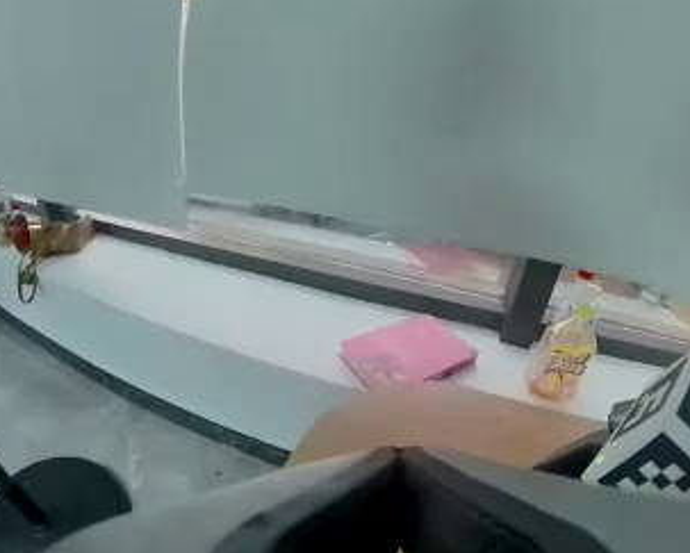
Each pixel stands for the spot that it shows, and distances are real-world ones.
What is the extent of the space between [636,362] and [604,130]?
0.590 m

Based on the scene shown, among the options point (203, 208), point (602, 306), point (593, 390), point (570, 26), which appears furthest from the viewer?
point (203, 208)

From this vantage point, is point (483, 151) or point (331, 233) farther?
point (331, 233)

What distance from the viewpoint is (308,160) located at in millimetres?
679

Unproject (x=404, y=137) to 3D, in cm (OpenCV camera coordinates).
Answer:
(10.5, -25.6, 59.8)

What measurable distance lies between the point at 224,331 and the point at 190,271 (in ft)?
0.982

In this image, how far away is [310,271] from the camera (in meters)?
0.900

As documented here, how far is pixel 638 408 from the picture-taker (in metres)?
0.147

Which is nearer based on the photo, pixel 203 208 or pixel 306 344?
pixel 306 344

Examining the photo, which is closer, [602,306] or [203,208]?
[602,306]

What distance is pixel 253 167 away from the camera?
2.391 feet

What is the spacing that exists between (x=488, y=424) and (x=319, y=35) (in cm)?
73.5

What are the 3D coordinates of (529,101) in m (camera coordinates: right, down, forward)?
(0.306, -0.303, 0.496)

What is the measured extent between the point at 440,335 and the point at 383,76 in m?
0.530

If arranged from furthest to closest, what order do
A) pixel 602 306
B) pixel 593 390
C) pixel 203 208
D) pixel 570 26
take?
1. pixel 203 208
2. pixel 602 306
3. pixel 593 390
4. pixel 570 26

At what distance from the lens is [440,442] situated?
436 mm

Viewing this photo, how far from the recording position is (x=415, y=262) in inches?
37.14

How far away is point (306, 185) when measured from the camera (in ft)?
2.301

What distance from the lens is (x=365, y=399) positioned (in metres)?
0.497

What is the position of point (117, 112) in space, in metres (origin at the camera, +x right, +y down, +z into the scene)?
(-0.617, -0.434, 0.803)

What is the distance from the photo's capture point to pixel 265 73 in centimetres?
63.6

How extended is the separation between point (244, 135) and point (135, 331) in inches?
20.84

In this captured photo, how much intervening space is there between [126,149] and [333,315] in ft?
2.352
